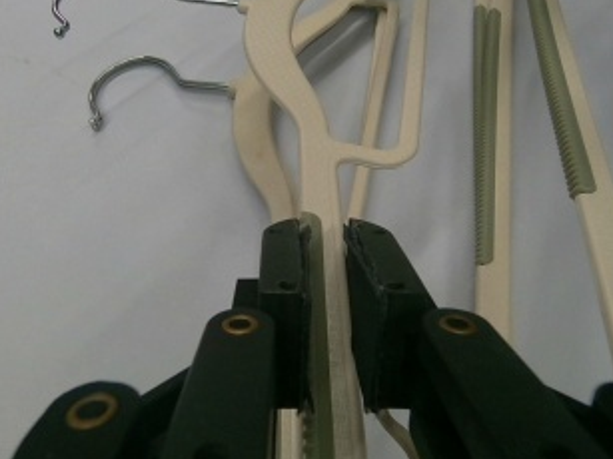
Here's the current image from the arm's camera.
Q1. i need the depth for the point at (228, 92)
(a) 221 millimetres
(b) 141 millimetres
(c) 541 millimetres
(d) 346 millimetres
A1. a

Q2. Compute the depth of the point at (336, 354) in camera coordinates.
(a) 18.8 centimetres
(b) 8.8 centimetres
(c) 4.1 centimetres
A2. b

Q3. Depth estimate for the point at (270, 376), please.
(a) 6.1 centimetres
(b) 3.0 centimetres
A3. a

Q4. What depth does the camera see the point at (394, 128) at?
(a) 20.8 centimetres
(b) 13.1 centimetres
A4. a

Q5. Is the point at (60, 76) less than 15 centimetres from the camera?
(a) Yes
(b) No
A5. b

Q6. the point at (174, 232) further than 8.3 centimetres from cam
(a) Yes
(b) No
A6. a

